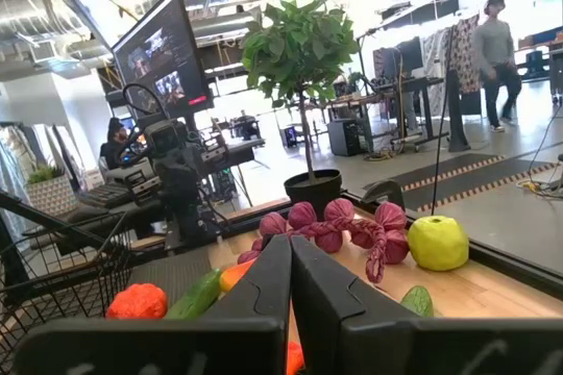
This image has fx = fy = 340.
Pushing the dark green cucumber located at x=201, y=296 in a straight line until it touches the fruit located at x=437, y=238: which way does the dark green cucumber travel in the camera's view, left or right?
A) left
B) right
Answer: B)
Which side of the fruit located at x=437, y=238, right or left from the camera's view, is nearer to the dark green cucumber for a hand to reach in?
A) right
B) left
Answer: B)
